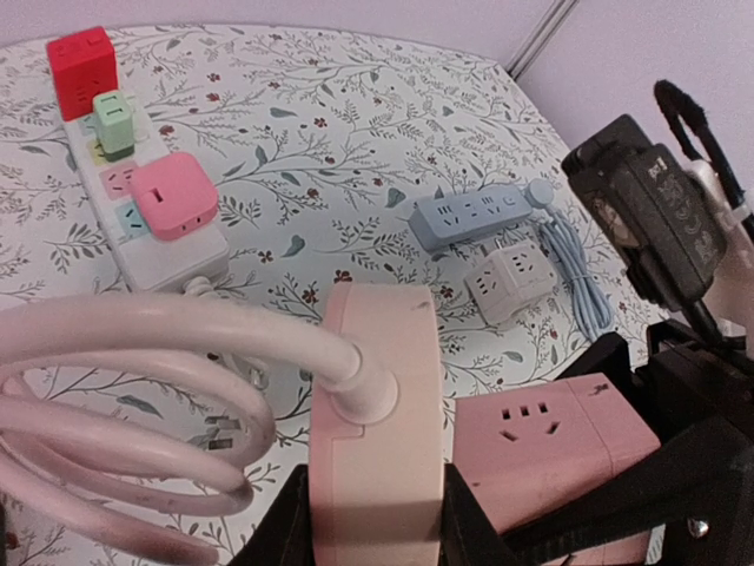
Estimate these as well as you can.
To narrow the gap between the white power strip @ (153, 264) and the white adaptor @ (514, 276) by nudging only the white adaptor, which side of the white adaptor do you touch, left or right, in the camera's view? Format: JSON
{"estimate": "right"}

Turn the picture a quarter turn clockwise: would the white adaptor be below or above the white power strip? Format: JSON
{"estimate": "below"}

